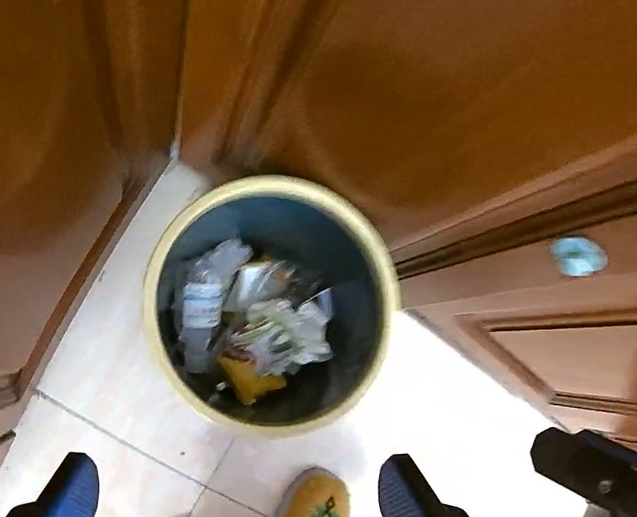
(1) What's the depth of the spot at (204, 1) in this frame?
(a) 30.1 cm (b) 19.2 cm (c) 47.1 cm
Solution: a
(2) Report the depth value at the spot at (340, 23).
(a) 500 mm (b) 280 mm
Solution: b
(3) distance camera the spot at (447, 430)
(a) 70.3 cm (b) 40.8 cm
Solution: a
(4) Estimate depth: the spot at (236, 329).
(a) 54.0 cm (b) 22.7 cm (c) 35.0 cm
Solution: a
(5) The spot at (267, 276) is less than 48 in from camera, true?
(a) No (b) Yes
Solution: b
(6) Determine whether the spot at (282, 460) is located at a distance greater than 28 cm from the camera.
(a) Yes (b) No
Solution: a
